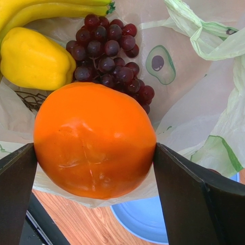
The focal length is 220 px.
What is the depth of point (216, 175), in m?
0.088
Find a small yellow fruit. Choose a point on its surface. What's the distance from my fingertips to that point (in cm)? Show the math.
Where the fingertips would meet: pixel (92, 147), depth ~ 14.9 cm
Small yellow fruit: pixel (34, 60), depth ~ 26.1 cm
Ahead = object depth - fingertip depth = 26.1 - 14.9 = 11.2 cm
Right of the fingertips ~ -7.0 cm
Down from the fingertips ~ -9.0 cm
Distance = sqrt(ahead**2 + right**2 + down**2) = sqrt(11.2**2 + (-7.0)**2 + (-9.0)**2) = 16.0 cm
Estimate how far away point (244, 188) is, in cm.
7.1
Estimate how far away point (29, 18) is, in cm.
27.8
